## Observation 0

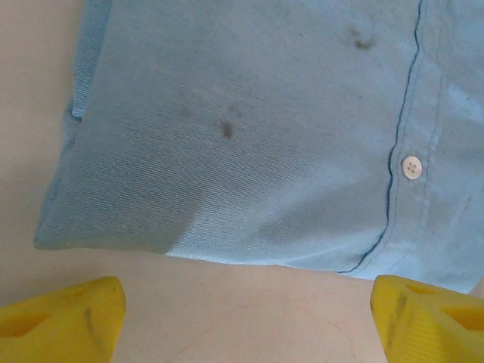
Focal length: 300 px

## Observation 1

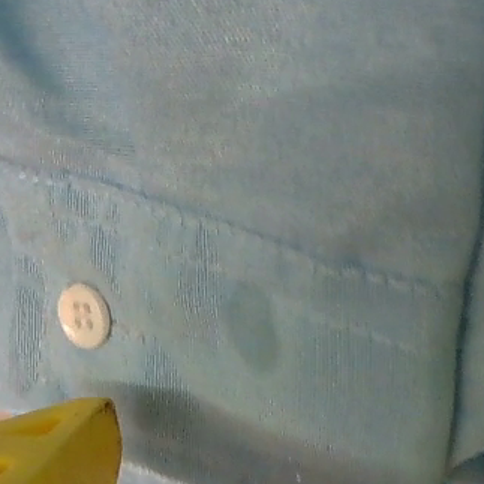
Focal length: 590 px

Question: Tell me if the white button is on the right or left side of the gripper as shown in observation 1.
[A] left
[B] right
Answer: [A] left

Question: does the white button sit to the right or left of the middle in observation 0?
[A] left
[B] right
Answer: [B] right

